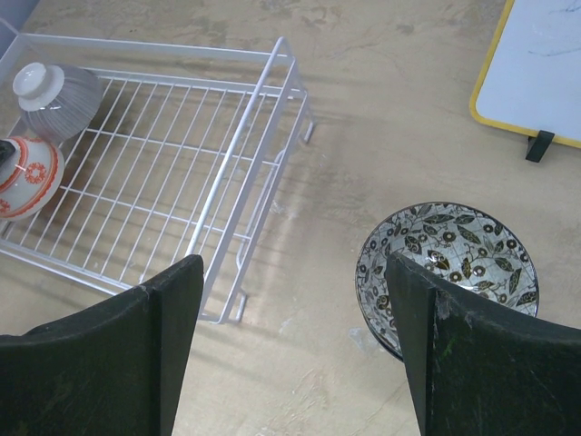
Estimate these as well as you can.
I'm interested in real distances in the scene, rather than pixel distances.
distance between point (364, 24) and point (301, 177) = 234 mm
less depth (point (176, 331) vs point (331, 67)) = point (176, 331)
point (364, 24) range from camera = 473 mm
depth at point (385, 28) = 463 mm
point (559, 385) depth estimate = 55 mm
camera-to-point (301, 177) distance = 419 mm
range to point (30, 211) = 433 mm
